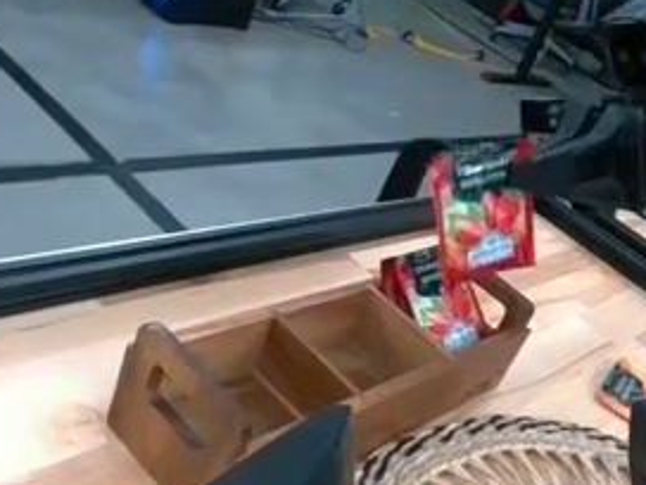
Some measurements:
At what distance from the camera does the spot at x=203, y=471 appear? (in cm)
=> 32.0 cm
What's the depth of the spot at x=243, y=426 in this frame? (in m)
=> 0.307 m
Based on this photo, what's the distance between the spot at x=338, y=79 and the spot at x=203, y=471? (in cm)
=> 350.5 cm
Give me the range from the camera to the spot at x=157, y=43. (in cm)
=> 328.6 cm
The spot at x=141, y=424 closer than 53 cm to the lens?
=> Yes
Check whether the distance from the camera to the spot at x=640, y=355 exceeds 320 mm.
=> Yes
